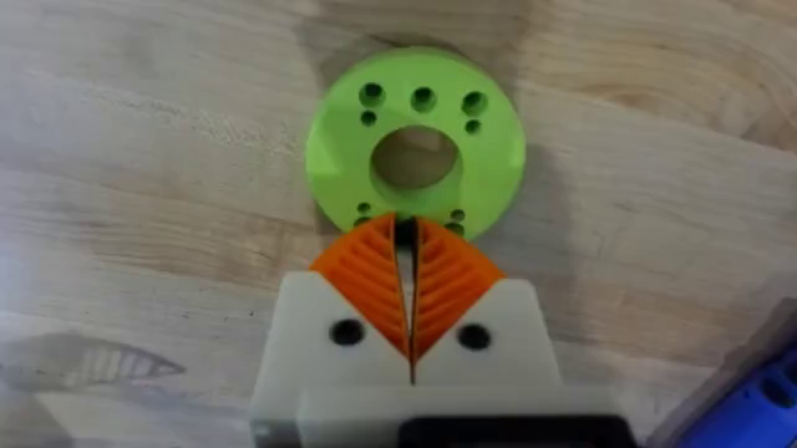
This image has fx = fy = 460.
The estimated width of the lime-green disc at [416, 86] is 85 millimeters.
The distance from the camera to the lime-green disc at [416, 86] comes out to 167 millimeters.
